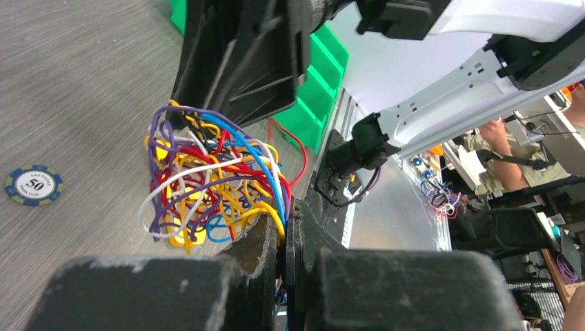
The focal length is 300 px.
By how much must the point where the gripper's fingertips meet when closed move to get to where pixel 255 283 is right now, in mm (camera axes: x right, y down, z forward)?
(-3, 2, -98)

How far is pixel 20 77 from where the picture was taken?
30.1 cm

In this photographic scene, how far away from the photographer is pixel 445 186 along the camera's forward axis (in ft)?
3.285

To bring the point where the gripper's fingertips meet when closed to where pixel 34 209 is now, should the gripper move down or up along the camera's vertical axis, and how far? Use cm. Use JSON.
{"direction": "down", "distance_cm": 2.1}

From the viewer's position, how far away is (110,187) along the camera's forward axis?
31.8 centimetres

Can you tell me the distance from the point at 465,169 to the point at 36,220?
1.529 metres

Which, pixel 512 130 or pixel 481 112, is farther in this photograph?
pixel 512 130

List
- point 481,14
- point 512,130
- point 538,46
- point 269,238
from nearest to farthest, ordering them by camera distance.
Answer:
point 269,238 → point 481,14 → point 538,46 → point 512,130

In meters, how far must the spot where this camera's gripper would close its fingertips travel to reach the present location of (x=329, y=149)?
0.506

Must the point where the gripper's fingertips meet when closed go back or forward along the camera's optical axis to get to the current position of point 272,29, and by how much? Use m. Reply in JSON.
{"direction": "forward", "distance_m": 0.034}

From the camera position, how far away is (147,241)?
1.057ft

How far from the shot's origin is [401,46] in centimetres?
75.4

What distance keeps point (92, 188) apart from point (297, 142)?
352mm

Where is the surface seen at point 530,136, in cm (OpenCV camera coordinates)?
(75.8, -9.6, 93.8)

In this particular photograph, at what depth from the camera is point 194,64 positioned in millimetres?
202

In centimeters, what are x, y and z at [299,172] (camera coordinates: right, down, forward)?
(1.4, 1.1, 56.0)

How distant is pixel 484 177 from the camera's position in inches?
58.14

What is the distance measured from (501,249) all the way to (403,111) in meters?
2.311

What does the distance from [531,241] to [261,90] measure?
2705mm

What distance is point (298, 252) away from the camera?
8.4 cm

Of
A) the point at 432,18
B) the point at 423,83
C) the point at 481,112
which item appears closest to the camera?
the point at 432,18

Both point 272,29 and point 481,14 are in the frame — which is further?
point 481,14

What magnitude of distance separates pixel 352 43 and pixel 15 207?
74.8 cm

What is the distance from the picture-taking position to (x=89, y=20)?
382 mm

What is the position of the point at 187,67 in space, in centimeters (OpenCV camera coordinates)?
(-7.1, -6.7, 20.1)

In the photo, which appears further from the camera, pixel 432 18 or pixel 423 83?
pixel 423 83

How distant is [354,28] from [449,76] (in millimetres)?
371
